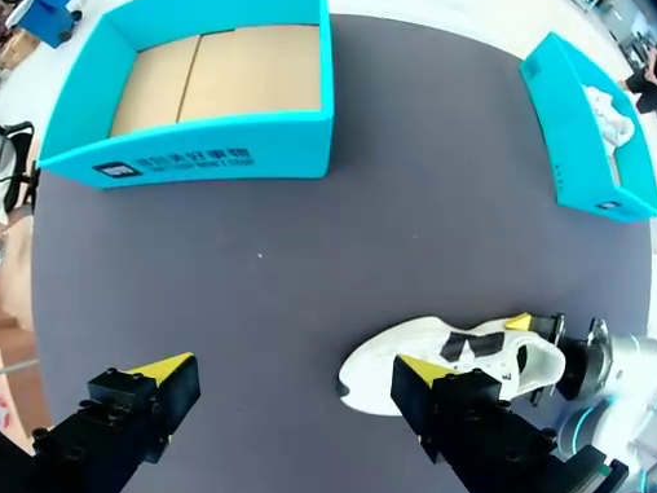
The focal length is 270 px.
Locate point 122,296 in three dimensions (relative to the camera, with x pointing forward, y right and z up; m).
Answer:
(0.309, -0.296, -0.072)

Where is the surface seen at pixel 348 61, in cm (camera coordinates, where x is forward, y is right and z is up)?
(35.0, 3.9, 28.2)

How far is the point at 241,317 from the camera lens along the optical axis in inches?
12.47

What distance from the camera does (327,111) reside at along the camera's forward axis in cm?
19.6

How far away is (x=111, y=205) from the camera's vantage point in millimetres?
318

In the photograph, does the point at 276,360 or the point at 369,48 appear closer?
the point at 276,360

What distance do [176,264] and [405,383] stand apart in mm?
321

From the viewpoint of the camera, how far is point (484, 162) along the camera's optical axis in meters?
0.348

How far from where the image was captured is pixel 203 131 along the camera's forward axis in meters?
0.196

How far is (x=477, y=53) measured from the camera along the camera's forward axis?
368 mm

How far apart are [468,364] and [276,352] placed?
0.748 feet

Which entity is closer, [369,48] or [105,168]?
[105,168]

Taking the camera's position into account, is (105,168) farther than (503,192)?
No

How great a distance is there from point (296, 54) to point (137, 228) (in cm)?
35.1

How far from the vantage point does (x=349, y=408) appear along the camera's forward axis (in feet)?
1.030

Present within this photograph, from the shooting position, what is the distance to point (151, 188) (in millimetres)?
322

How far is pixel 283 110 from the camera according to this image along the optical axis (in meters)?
0.336

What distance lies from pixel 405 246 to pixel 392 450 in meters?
0.295

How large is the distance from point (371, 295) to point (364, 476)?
0.288m

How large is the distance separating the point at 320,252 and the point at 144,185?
0.270 m

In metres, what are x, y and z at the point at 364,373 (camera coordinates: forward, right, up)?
(0.268, 0.040, -0.133)
